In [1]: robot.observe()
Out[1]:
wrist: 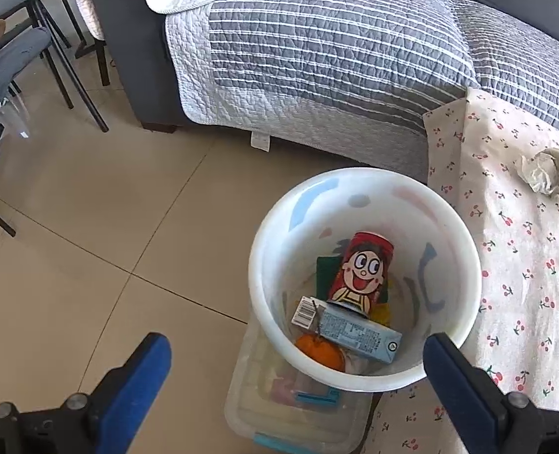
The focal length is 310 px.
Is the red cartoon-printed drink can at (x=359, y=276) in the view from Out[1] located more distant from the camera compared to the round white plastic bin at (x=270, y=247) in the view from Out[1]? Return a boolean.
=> true
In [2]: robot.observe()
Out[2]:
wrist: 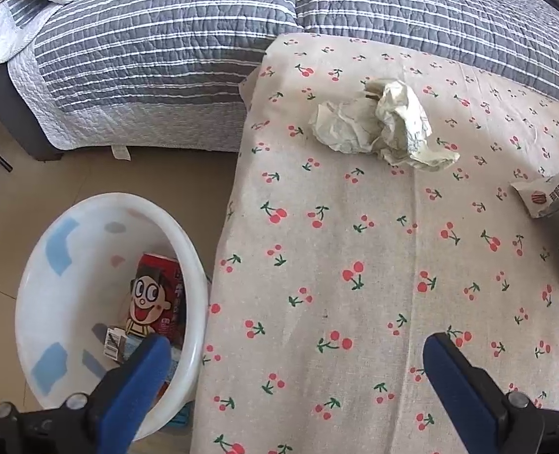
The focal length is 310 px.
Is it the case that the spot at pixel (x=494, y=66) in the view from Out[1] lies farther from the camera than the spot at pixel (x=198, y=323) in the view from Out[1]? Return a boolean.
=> false
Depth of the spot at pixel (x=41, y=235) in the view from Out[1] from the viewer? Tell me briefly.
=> Depth: 0.647 m.
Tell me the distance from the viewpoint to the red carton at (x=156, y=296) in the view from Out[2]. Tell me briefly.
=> 0.264 m from the camera.
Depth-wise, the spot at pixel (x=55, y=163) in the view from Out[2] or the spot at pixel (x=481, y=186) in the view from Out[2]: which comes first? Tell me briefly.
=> Going with the spot at pixel (x=481, y=186) in the view from Out[2].
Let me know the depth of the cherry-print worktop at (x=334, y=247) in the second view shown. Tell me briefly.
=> 0.187 m.
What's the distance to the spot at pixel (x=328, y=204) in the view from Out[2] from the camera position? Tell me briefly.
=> Maybe 0.202 m.
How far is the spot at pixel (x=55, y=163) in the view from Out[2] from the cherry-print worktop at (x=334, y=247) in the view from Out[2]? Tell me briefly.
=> roughly 0.852 m
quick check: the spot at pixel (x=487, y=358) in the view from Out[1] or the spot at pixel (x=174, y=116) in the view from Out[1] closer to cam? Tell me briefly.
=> The spot at pixel (x=487, y=358) in the view from Out[1] sits closer.
